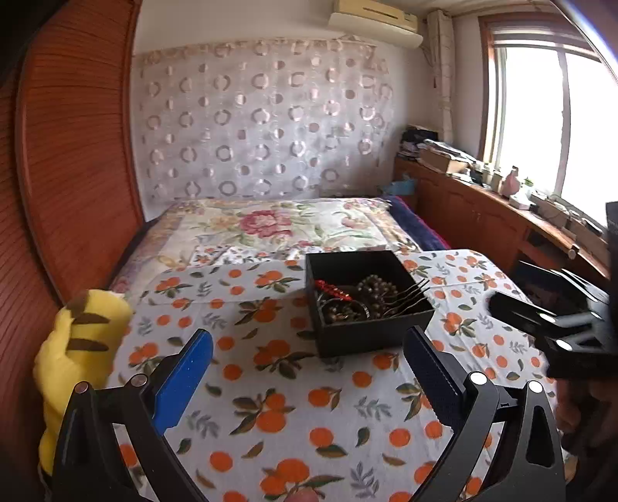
Compute the depth of point (108, 250) in camera coordinates. (in mm)

Roughly 735 mm

How far into the scene is point (477, 214), counting from the camera in mm?

Roughly 1244 mm

Give the 3D distance separating point (214, 170) and point (321, 331). (in mm)

Roughly 2030 mm

how far away is point (431, 431) from point (108, 250)
(in mm)

Roughly 1138 mm

Say the depth of point (337, 348). (in mm)

Roughly 236 mm

